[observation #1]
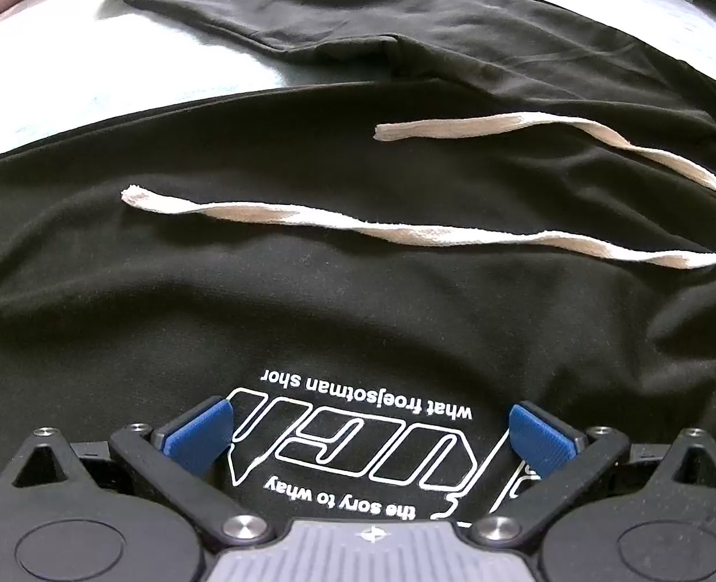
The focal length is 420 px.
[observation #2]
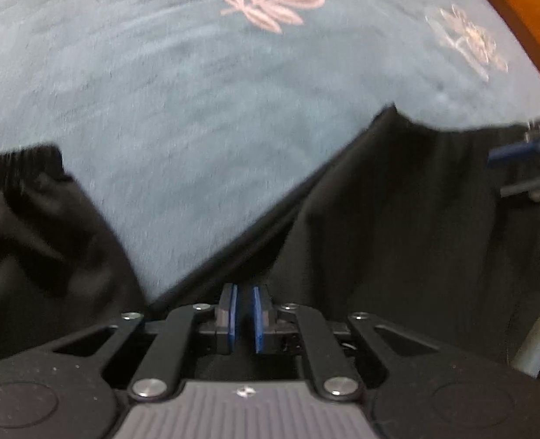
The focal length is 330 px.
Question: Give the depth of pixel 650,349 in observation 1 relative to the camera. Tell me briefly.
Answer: Close to 14.2 cm.

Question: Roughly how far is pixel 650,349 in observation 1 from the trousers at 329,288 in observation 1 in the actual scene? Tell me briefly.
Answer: Around 13.2 cm, point to point.

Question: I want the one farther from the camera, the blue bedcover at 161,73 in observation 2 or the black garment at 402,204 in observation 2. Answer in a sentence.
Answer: The black garment is farther.

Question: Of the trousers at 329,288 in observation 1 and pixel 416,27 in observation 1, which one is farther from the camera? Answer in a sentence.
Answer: Pixel 416,27 in observation 1 is the more distant one.

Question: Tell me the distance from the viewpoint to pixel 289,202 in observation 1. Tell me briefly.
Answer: 19.1 cm or so.

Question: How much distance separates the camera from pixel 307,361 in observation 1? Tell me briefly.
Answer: Looks like 15.1 cm.

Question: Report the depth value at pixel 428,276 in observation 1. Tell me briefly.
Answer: 16.6 cm, roughly.

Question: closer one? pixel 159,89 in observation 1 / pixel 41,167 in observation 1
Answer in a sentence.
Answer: Pixel 41,167 in observation 1 sits closer.

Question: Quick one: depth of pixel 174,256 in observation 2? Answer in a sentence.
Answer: I'd say 16.9 cm.

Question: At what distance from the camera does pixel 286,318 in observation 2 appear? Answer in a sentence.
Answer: It's 10.6 cm away.

